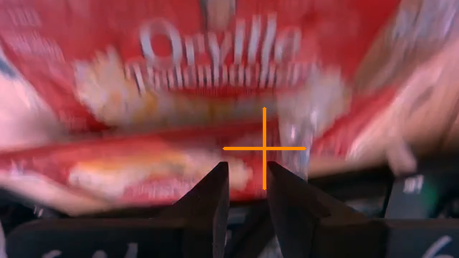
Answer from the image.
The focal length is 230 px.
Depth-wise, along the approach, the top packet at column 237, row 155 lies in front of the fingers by 1.0 centimetres.
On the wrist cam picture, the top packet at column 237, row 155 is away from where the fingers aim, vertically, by 0.3 centimetres up.
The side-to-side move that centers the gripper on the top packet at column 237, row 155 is 0.6 centimetres to the left.
